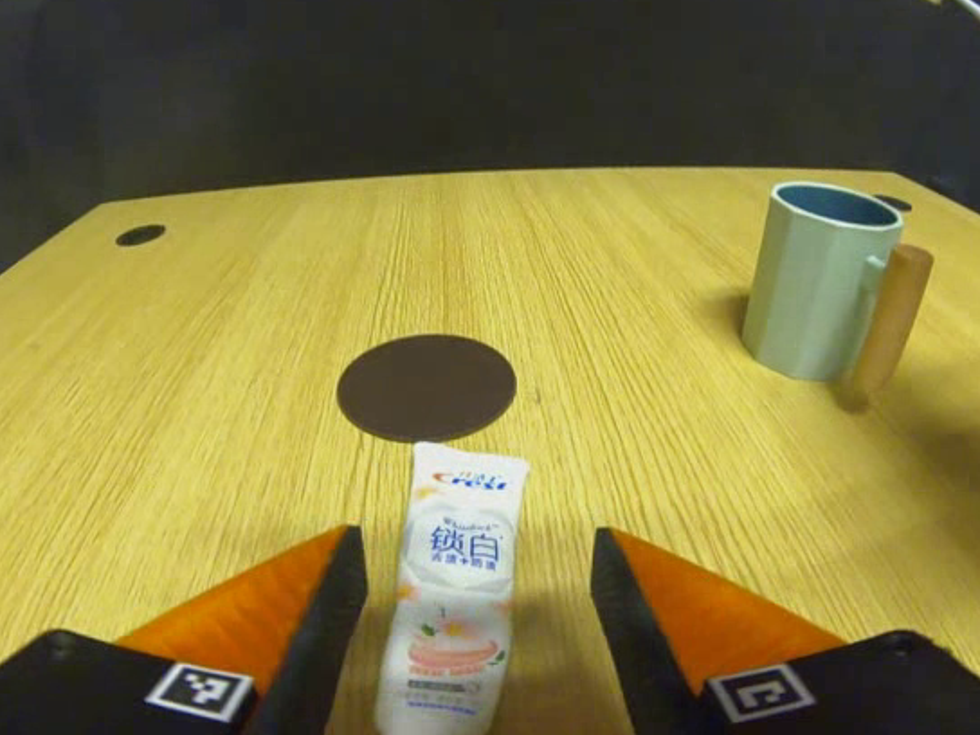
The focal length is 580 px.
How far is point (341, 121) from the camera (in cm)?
59.7
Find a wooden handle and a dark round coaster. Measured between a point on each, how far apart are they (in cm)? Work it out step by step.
Wooden handle: pixel (890, 319), depth ≈ 22.0 cm
Dark round coaster: pixel (424, 388), depth ≈ 30.2 cm
Offset across the image ≈ 22.7 cm
Depth offset = 30.2 - 22.0 = 8.2 cm
Distance = √(offset across the image² + depth offset²) = √(22.7² + 8.2²) = 24.1 cm
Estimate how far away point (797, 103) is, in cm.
61.3
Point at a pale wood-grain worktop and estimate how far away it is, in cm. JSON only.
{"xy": [83, 420], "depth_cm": 26.9}
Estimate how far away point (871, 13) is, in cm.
53.3
